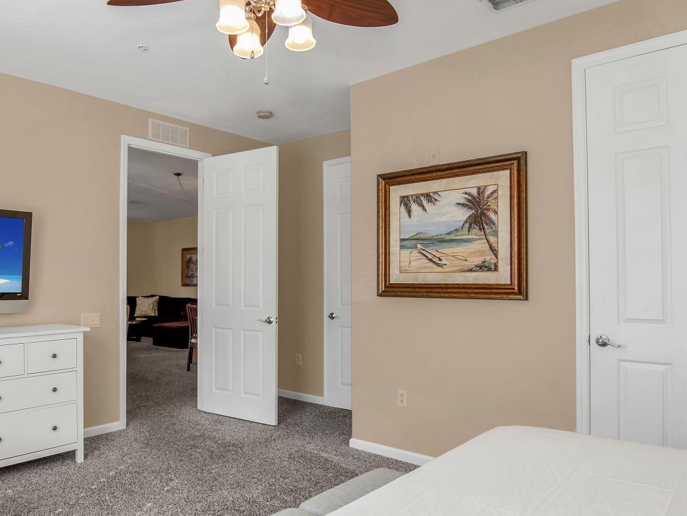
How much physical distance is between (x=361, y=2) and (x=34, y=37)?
2.03 m

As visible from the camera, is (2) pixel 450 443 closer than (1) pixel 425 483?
No

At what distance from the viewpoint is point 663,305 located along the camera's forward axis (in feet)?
8.92

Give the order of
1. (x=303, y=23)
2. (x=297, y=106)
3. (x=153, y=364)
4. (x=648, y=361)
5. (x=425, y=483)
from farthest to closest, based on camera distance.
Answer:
(x=153, y=364) → (x=297, y=106) → (x=648, y=361) → (x=303, y=23) → (x=425, y=483)

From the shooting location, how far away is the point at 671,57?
8.98 ft

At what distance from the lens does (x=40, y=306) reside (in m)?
3.52

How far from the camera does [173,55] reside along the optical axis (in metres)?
3.25

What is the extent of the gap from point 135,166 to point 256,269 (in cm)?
282

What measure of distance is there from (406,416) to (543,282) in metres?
1.20

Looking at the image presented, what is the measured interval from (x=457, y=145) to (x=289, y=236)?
2.43 m

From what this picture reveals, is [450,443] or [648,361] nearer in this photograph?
[648,361]

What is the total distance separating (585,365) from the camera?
9.46 feet

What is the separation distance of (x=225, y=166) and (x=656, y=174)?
10.4 feet

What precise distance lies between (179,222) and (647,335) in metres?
8.90

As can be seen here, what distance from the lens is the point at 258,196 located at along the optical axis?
4.46m

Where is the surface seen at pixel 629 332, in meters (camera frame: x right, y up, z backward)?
(1.38, -0.36, -2.80)

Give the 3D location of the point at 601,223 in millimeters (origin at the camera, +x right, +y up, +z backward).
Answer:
(1290, 175, -2877)

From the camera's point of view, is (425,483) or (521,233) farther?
(521,233)

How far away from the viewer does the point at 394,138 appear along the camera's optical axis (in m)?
3.64

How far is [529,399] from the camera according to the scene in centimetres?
304

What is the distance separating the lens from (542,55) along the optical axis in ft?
10.1

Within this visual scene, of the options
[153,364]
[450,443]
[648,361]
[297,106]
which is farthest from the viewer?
[153,364]

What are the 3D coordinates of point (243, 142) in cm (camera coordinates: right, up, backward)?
(-99, 113, -517)
